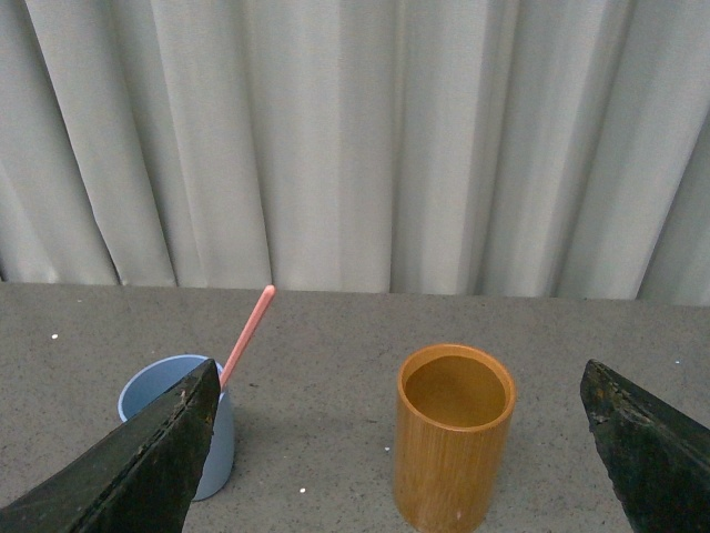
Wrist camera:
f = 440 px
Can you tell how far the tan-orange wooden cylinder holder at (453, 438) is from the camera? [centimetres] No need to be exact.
The camera is 28 cm from the tan-orange wooden cylinder holder at (453, 438).
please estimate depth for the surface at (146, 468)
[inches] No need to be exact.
The depth is 3 in.
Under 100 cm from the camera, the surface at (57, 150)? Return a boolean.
true
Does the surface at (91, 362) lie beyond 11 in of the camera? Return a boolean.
true
